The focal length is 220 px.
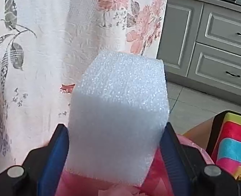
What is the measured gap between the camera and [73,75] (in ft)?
0.962

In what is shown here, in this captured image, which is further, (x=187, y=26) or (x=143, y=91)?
(x=187, y=26)

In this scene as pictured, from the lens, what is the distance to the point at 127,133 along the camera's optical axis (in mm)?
118

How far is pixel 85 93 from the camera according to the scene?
0.113 m

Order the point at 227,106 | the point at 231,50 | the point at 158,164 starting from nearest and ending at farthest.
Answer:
the point at 158,164 → the point at 231,50 → the point at 227,106

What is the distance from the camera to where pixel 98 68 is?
13.8 cm

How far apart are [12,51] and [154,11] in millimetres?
378

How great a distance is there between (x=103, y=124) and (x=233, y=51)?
5.666ft

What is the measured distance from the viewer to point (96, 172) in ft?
0.438

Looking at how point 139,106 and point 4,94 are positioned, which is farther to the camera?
point 4,94

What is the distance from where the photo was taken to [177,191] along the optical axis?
0.282ft

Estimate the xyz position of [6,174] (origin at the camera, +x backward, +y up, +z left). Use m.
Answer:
(-0.075, -0.031, 0.044)

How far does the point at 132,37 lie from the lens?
0.427 m

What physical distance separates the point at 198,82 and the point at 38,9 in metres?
1.770

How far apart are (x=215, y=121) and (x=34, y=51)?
1.732 ft

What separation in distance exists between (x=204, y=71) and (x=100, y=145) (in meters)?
1.776

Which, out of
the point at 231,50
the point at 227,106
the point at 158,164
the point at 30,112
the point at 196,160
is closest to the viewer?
the point at 196,160

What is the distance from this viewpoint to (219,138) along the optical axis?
1.582 ft

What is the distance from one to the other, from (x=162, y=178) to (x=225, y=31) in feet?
4.880

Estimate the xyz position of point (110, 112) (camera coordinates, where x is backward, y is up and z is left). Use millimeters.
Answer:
(-114, -8, 5)

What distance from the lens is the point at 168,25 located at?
5.566ft

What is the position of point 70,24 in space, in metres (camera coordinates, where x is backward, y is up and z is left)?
(-0.250, 0.087, 0.060)

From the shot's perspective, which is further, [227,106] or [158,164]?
[227,106]
